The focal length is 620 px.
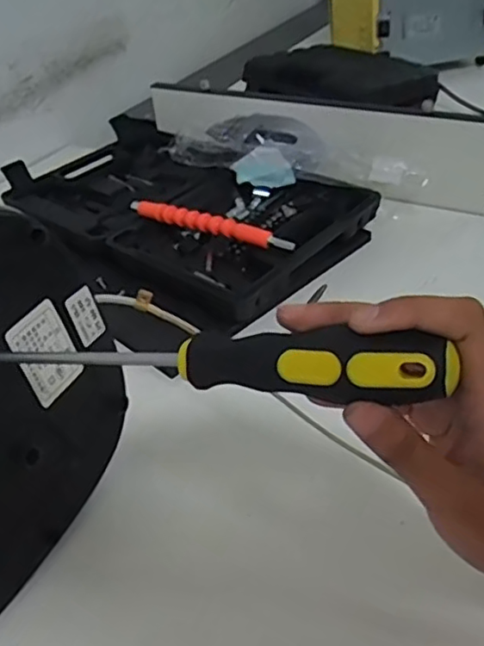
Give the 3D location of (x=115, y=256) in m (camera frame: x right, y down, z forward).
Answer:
(-0.110, -0.059, 0.547)

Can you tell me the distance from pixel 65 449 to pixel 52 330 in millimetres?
67

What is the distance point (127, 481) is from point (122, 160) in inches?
17.01

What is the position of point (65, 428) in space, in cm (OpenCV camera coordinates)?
(-9.8, 5.9, 35.1)

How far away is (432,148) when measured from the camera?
598mm

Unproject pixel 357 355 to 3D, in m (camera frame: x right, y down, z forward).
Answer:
(0.041, 0.011, 0.219)

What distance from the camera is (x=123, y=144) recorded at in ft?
2.38

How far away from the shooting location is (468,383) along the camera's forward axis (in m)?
0.22

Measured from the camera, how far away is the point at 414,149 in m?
0.61

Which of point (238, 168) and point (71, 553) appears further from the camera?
point (238, 168)

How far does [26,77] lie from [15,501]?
0.61 meters

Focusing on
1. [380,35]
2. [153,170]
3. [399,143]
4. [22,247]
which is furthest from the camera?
[380,35]

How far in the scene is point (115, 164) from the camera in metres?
0.70

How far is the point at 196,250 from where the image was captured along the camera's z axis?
1.797 feet

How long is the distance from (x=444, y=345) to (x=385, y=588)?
16.4 cm

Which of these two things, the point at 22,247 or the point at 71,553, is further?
the point at 71,553

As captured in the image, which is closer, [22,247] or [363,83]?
[22,247]

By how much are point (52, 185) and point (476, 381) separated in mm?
553

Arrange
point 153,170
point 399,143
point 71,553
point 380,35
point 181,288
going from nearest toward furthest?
point 71,553 → point 181,288 → point 399,143 → point 153,170 → point 380,35

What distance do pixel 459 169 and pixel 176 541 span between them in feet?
1.47

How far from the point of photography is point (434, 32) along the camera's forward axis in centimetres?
84.8

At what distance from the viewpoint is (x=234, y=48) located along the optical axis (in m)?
1.12

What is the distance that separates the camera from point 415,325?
0.22m
